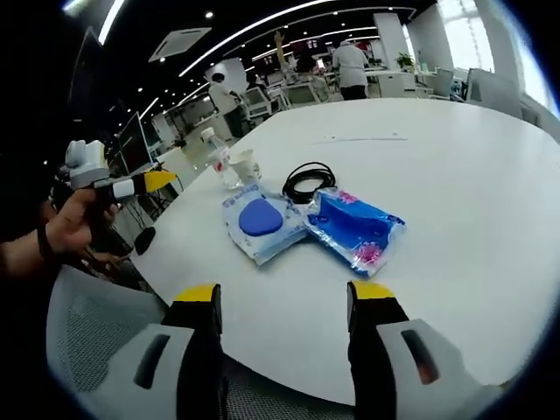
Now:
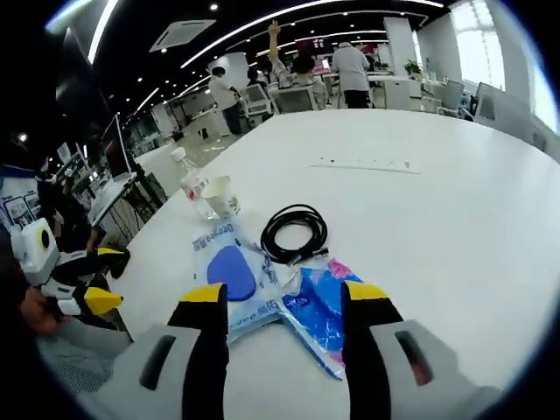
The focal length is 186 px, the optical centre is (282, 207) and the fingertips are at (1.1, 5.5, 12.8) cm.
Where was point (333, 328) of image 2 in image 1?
[350, 232]
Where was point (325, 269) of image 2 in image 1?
[337, 197]
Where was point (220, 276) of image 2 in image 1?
[250, 220]
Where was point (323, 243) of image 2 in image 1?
[333, 185]
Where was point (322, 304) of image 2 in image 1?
[338, 214]
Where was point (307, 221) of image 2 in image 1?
[319, 175]
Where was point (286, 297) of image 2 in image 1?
[310, 215]
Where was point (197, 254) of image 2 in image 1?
[227, 209]
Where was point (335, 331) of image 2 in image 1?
[352, 234]
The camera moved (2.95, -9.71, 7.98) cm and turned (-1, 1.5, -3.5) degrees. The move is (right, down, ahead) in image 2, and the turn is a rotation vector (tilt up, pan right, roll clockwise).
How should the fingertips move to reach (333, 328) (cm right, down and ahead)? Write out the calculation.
Same point in image 1: (350, 232)
Lens distortion: too large to triangulate
Depth ≈ 16.6 cm
Right of the camera ≈ 5.6 cm
Down from the camera ≈ 13.3 cm
Offset = (right, down, depth) − fingertips = (5.6, 13.3, 16.6) − (1.1, 5.5, 12.8) = (4.5, 7.8, 3.8) cm
Between the fingers? no
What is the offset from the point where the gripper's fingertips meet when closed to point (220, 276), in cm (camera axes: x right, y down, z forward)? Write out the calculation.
Same point in image 1: (250, 220)
Lens distortion: too large to triangulate
Depth ≈ 26.8 cm
Right of the camera ≈ -9.8 cm
Down from the camera ≈ 11.0 cm
Offset = (right, down, depth) − fingertips = (-9.8, 11.0, 26.8) − (1.1, 5.5, 12.8) = (-10.9, 5.5, 14.0) cm
Between the fingers? no
